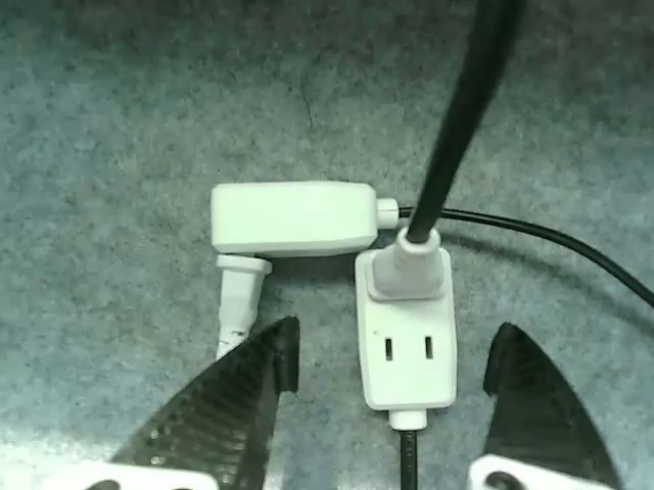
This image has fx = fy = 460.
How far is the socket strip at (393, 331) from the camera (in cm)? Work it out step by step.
Actual size ≈ 2.9 cm
Endpoints: (357, 334), (454, 328)
Apparent size = √((454 − 357)² + (334 − 328)²) = 97 px
Distance from the camera = focal length × actual size ÷ apparent size = 460 × 2.9 ÷ 97 = 13.8 cm
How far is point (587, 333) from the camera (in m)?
0.15
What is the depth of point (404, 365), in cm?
13.6
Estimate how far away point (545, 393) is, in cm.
10.0
